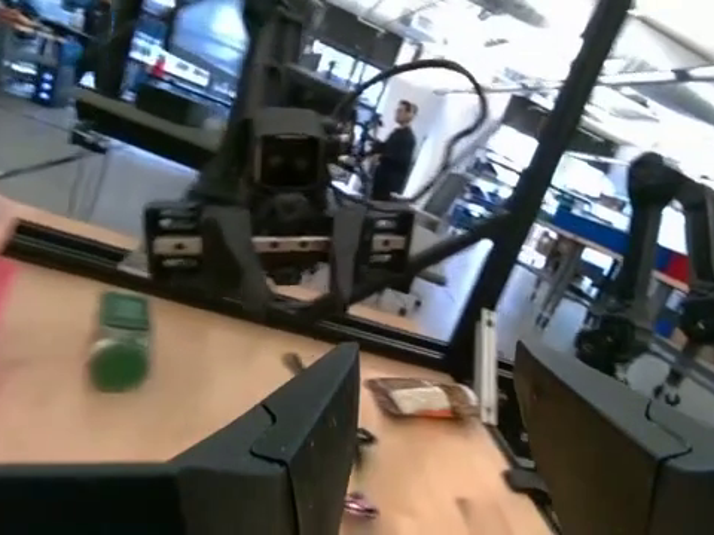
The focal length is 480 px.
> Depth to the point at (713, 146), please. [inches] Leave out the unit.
163
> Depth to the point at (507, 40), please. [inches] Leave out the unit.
165
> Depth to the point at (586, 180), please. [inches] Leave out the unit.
173
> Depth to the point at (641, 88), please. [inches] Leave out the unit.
166
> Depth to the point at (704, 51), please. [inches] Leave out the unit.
148
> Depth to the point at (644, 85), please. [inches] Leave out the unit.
165
